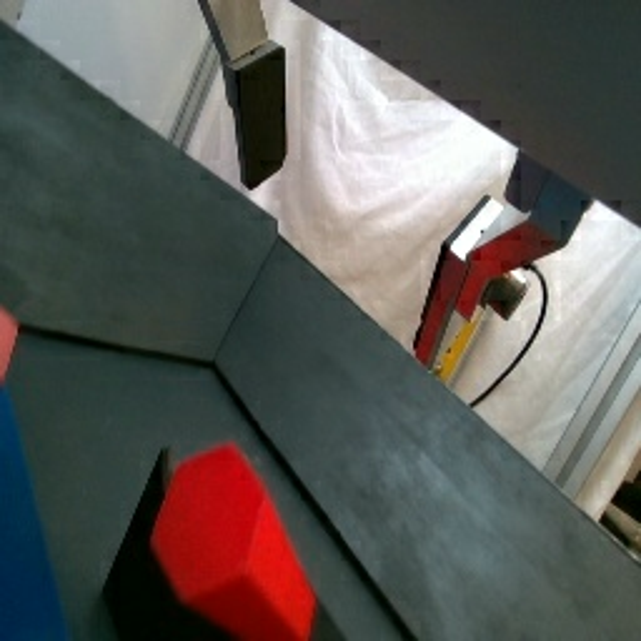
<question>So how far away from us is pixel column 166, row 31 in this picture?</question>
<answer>0.927 m</answer>
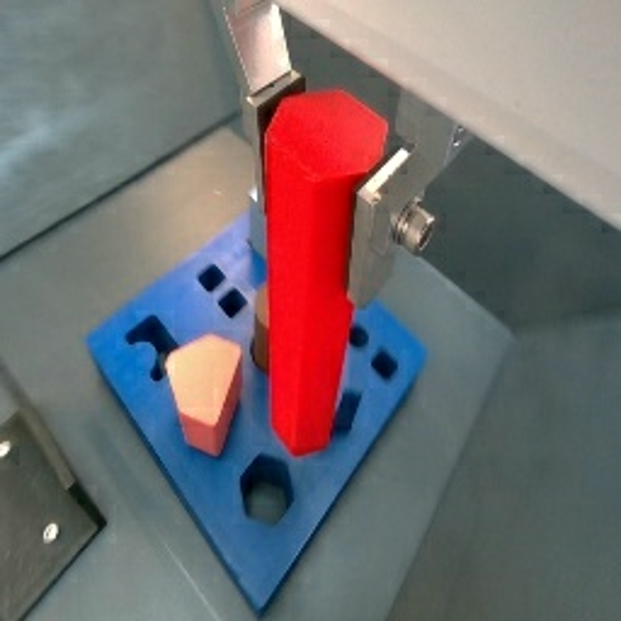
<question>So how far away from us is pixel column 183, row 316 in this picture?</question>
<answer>0.356 m</answer>
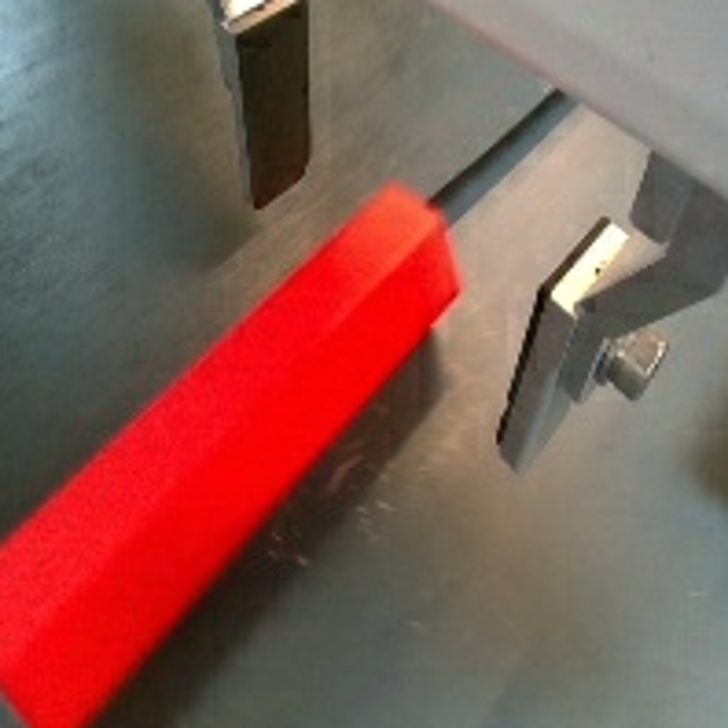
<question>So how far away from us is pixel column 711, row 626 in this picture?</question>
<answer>0.152 m</answer>
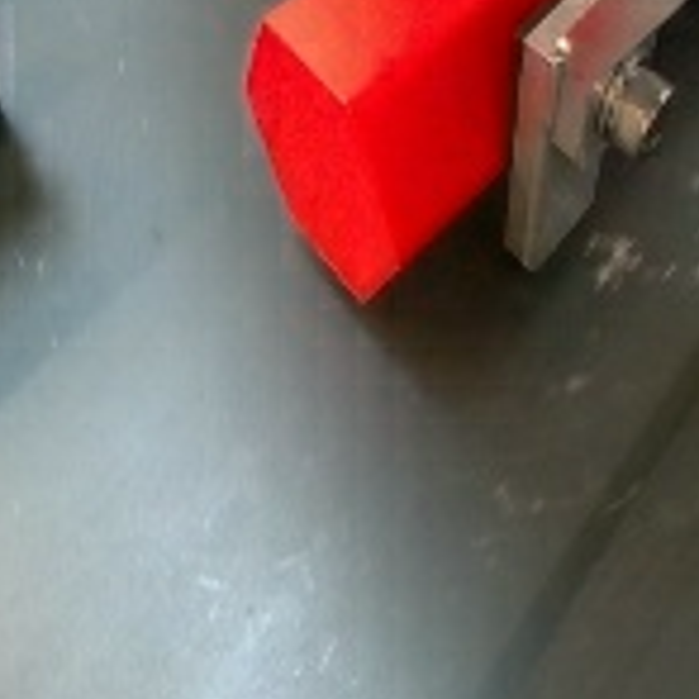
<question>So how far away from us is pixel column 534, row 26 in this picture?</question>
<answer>0.108 m</answer>
